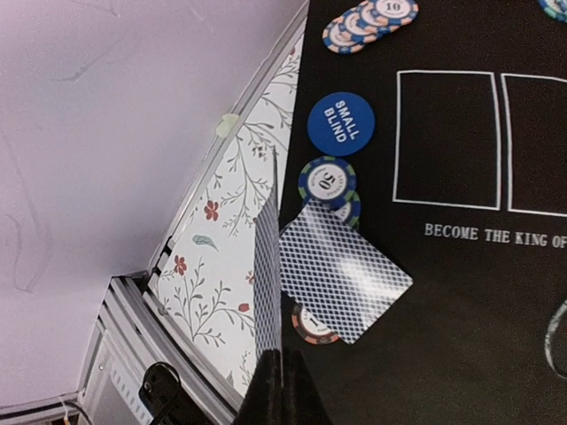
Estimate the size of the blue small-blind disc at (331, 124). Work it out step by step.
Real span: about 4.8 cm
Edges: (307, 124), (375, 124)
Span in the image = 375 - 307 = 68 px
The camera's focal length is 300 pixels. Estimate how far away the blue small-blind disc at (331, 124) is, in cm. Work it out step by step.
Depth = focal length * real span / span in the image = 300 * 4.8 / 68 = 21.2 cm
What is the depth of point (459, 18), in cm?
17.0
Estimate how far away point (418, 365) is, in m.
0.16
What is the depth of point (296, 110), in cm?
22.4
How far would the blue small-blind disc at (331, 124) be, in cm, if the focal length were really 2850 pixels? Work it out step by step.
Depth = focal length * real span / span in the image = 2850 * 4.8 / 68 = 201.2 cm
